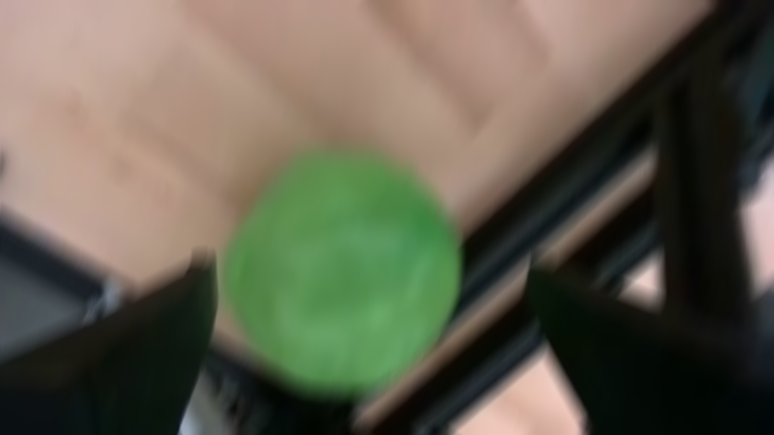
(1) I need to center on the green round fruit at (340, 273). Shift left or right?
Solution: left
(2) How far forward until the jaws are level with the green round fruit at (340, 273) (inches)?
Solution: 0.9 in
